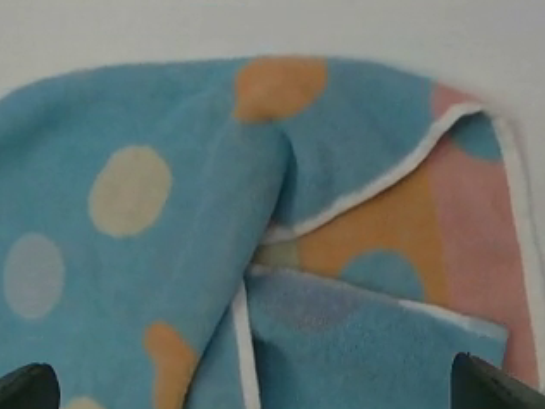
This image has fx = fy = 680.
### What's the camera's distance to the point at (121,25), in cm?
37.4

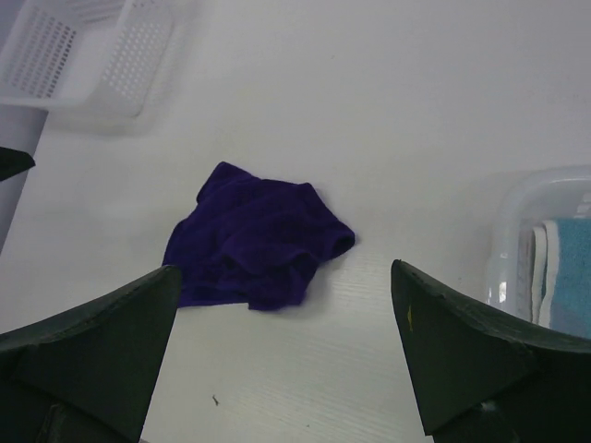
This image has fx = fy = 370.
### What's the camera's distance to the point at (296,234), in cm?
38.9

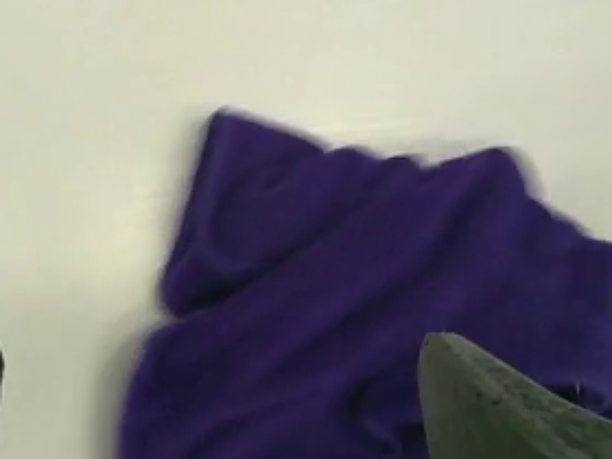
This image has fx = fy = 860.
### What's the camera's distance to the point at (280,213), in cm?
34.5

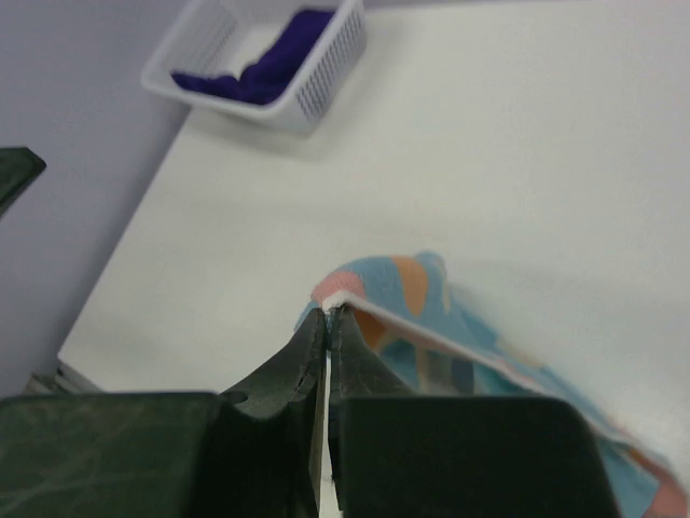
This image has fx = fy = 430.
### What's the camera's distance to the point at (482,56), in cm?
57.7

